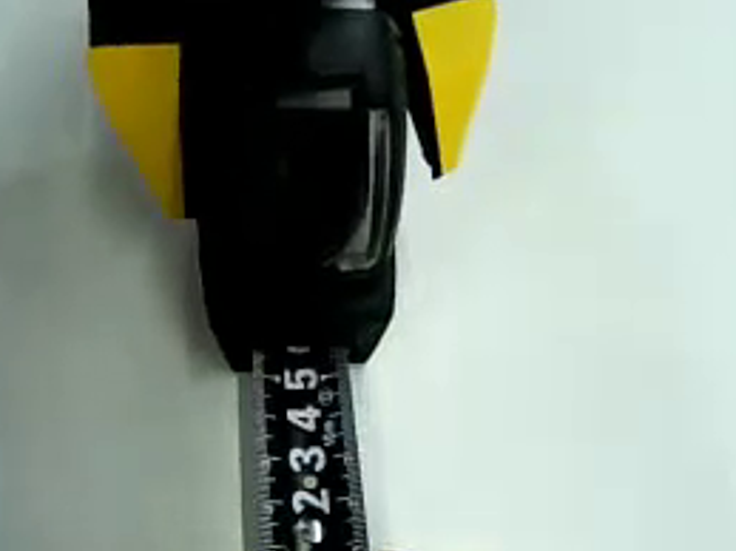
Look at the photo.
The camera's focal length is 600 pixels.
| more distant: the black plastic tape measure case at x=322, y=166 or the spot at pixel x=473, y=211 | the spot at pixel x=473, y=211 |
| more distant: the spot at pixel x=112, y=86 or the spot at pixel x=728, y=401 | the spot at pixel x=728, y=401 |
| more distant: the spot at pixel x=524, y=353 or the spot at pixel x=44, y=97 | the spot at pixel x=44, y=97 |
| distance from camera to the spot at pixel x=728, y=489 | 145 mm |
